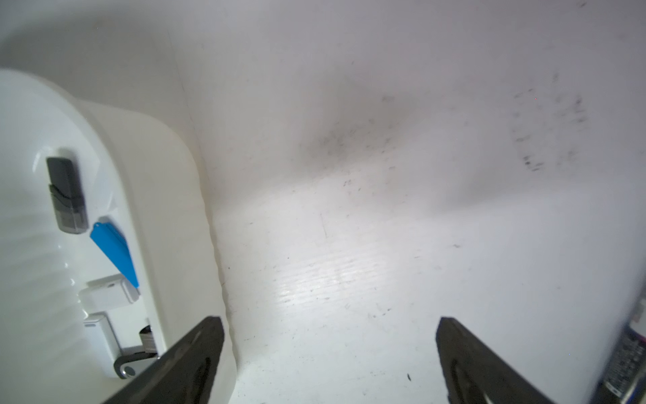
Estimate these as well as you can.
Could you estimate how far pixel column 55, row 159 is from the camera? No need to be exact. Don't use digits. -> sixteen centimetres
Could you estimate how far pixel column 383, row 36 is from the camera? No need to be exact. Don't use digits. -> twelve centimetres
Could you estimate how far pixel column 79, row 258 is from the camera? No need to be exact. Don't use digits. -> nineteen centimetres
